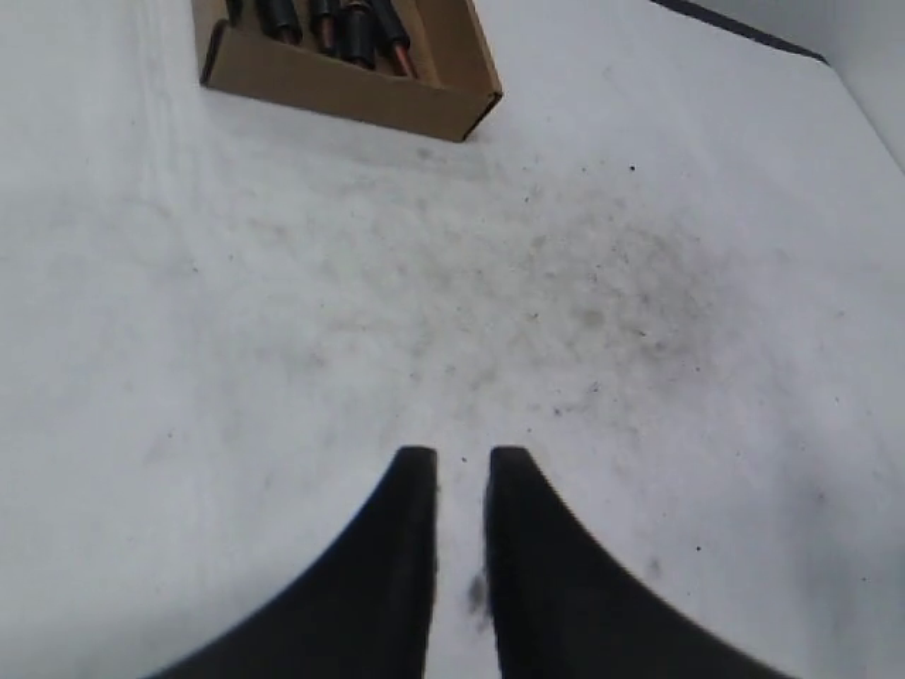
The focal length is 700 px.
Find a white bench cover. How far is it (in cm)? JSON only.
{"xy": [594, 283], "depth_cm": 40.2}
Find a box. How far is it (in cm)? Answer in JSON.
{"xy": [355, 92], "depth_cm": 35.2}
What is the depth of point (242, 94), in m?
0.338
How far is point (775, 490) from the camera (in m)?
0.388
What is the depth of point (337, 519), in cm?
25.3
